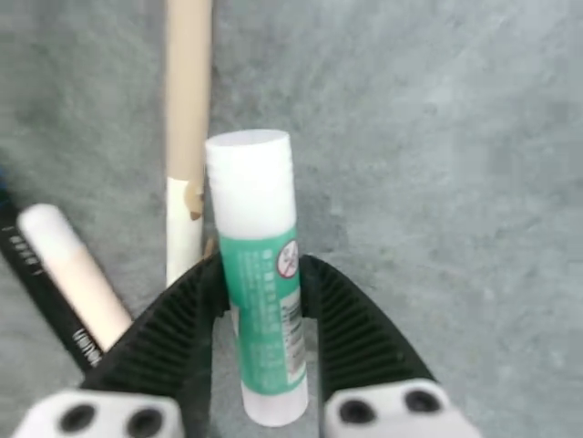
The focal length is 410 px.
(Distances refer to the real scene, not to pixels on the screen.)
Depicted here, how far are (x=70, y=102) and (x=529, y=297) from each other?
156mm

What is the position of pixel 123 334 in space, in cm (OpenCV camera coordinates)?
(-3.7, 2.7, 9.4)

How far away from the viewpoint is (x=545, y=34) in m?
0.109

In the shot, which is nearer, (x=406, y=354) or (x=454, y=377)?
(x=406, y=354)

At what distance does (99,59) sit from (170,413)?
89 mm

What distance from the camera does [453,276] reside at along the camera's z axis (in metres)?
0.137

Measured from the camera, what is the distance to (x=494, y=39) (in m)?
0.110

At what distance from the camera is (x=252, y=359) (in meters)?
0.123

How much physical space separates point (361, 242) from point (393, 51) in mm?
57

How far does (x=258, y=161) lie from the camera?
10.4cm

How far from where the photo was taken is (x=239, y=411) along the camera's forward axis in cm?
15.9

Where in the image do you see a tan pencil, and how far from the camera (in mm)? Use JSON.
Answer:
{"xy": [187, 109], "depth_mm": 111}

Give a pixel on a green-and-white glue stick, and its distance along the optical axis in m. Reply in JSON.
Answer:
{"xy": [250, 182], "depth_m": 0.105}

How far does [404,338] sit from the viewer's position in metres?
0.095

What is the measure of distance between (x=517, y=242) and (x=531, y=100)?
4.4 centimetres

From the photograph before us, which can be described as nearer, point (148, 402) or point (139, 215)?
point (148, 402)

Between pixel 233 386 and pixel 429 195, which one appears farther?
pixel 233 386

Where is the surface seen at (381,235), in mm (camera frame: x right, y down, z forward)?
(30, 7, 131)

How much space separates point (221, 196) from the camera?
0.109m

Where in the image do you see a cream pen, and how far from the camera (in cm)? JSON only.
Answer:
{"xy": [68, 265], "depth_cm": 12.4}
